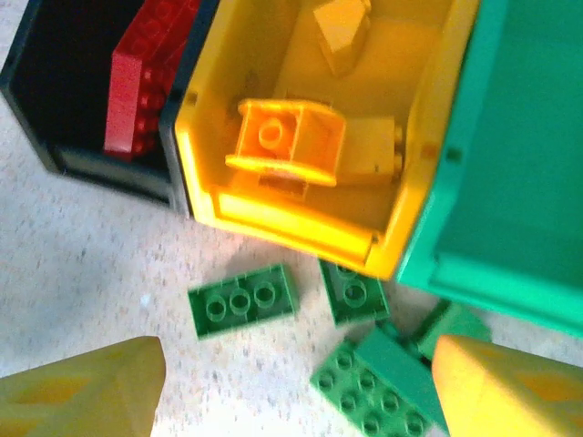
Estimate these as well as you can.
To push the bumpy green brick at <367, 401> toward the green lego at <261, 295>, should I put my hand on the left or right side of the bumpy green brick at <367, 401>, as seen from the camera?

Right.

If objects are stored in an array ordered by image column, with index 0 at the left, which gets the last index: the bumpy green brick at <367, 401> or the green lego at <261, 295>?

The bumpy green brick.

